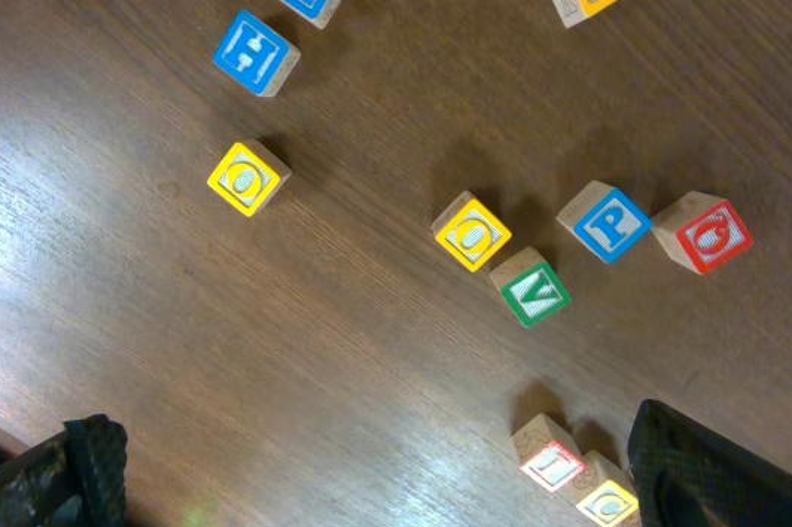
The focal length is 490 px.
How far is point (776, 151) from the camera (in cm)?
26.5
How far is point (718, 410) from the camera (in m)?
0.315
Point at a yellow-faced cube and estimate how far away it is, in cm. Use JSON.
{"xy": [250, 173], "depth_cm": 26.2}
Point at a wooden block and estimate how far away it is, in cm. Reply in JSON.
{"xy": [472, 232], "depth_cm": 26.2}
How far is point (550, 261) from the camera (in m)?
0.294
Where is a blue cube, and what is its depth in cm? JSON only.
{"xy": [258, 57], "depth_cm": 24.3}
